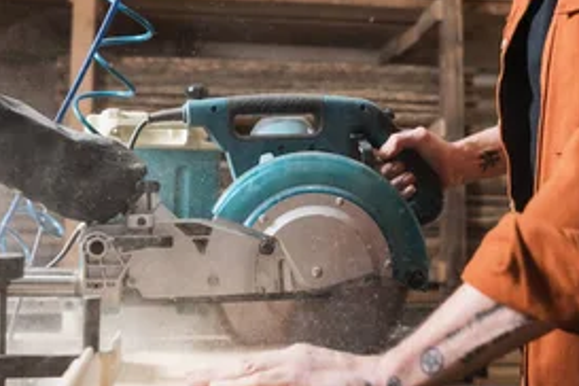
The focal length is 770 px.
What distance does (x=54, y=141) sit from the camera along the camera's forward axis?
905 millimetres

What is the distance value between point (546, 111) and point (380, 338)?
0.53 meters

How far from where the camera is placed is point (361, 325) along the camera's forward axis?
123 cm

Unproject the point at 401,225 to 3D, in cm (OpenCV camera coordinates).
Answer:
(19, 5, 130)

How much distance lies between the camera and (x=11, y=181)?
3.03ft

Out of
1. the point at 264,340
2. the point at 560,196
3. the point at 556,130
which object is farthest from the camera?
the point at 264,340

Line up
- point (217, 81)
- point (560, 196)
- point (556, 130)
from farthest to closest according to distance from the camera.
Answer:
point (217, 81)
point (556, 130)
point (560, 196)

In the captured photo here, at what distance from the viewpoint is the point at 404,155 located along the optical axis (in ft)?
4.54

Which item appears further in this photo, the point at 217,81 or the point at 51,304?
the point at 217,81

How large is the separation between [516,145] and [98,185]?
1.77 feet

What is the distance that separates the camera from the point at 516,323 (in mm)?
645

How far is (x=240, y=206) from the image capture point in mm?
1269

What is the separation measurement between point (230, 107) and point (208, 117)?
0.14ft

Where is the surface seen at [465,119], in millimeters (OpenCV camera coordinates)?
(592, -248, 2601)

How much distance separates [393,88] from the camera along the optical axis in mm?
2459

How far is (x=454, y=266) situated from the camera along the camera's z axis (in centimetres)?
244

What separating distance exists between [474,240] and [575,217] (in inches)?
77.3

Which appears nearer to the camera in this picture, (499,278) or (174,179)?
(499,278)

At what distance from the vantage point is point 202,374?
785 millimetres

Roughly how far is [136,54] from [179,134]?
1670mm

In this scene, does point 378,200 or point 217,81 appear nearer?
point 378,200

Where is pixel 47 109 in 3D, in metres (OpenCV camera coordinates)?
(-0.83, -0.29, 2.62)

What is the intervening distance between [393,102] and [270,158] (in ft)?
3.93
